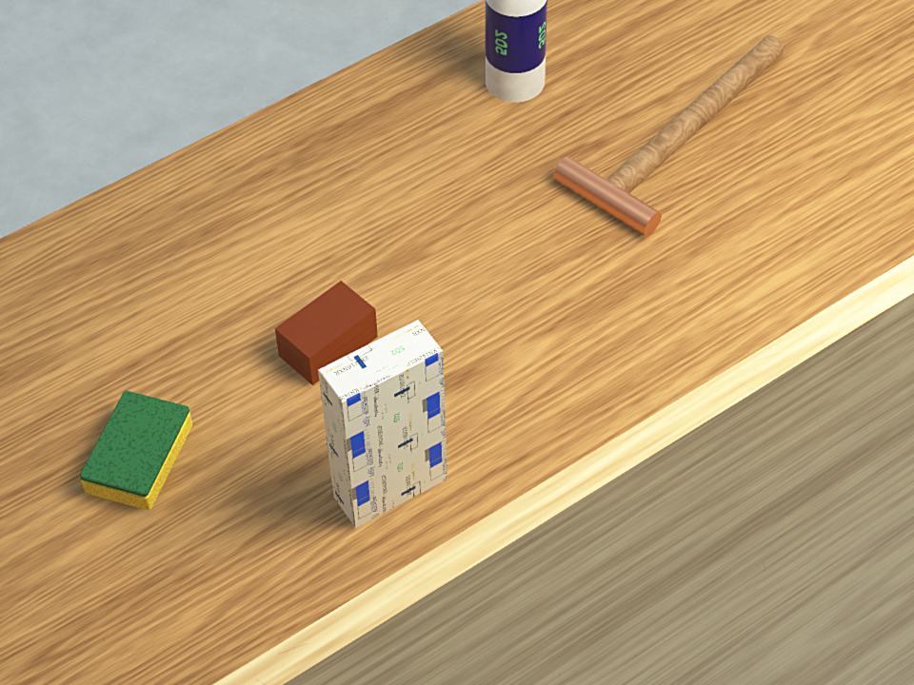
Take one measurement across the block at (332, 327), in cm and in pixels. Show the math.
Real span ≈ 9.0 cm
Edges: (286, 362), (367, 301)
Span in the image = sqrt((367 - 286)^2 + (362 - 301)^2) = 101 px
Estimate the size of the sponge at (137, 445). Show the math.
Real span ≈ 9.9 cm
Edges: (111, 500), (160, 399)
Span in the image = sqrt((160 - 111)^2 + (500 - 399)^2) = 112 px
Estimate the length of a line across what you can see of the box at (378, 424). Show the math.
Real span ≈ 9.9 cm
Edges: (326, 431), (444, 416)
Span in the image = sqrt((444 - 326)^2 + (431 - 416)^2) = 119 px
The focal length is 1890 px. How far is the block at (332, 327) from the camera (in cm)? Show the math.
Distance = focal length * real span / span in the image = 1890 * 9.0 / 101 = 168.4 cm
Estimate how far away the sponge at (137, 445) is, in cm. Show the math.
Distance = focal length * real span / span in the image = 1890 * 9.9 / 112 = 167.1 cm
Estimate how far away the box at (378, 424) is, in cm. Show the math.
Distance = focal length * real span / span in the image = 1890 * 9.9 / 119 = 157.2 cm
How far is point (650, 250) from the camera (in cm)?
177.0
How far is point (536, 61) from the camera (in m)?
1.858
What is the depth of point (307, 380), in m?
1.681
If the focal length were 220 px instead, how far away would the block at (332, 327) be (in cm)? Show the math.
Distance = focal length * real span / span in the image = 220 * 9.0 / 101 = 19.6 cm
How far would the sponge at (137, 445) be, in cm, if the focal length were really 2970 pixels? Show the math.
Distance = focal length * real span / span in the image = 2970 * 9.9 / 112 = 262.5 cm
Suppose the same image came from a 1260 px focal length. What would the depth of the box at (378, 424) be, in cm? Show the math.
Distance = focal length * real span / span in the image = 1260 * 9.9 / 119 = 104.8 cm
